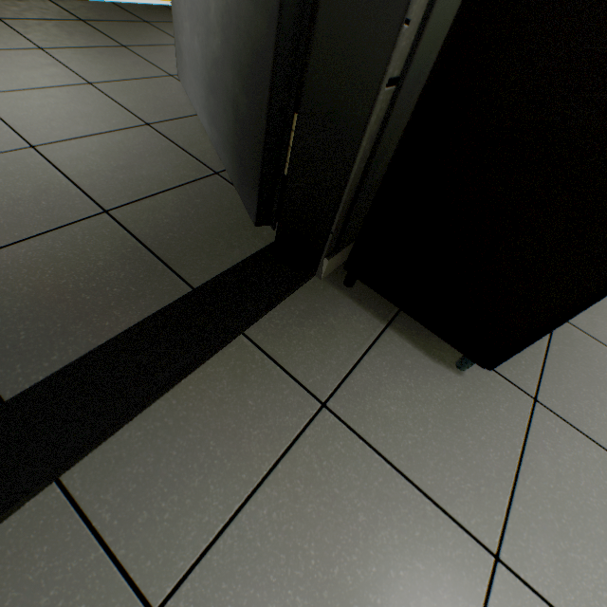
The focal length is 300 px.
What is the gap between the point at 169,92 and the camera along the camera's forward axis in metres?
1.78

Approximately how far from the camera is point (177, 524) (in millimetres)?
600

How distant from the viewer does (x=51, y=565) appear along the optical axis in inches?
20.9

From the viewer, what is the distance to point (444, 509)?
72cm

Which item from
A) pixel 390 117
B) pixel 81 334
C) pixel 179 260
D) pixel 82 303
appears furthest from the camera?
pixel 179 260

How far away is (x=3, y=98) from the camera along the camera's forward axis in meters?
1.38

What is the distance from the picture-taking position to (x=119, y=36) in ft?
7.08

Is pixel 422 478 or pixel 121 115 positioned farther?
pixel 121 115

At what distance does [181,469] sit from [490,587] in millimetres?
705

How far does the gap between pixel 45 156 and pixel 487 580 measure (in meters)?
1.91

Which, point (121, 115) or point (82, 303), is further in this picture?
point (121, 115)

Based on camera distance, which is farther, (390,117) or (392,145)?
(392,145)

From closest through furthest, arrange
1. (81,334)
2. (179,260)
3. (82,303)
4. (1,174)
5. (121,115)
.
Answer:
(81,334), (82,303), (179,260), (1,174), (121,115)

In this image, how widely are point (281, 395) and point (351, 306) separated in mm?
406

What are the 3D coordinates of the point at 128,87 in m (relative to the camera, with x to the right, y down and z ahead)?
(-0.98, -1.21, 1.70)

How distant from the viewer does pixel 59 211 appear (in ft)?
3.39

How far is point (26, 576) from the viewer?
1.69ft

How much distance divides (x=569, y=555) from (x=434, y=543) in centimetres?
35

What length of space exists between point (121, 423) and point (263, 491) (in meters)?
0.34

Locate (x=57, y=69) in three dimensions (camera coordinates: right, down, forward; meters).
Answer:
(-1.34, -1.28, 1.66)

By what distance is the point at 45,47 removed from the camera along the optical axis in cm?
179

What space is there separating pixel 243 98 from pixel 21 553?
123cm

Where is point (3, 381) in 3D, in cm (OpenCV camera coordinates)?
(-68, 18, 69)
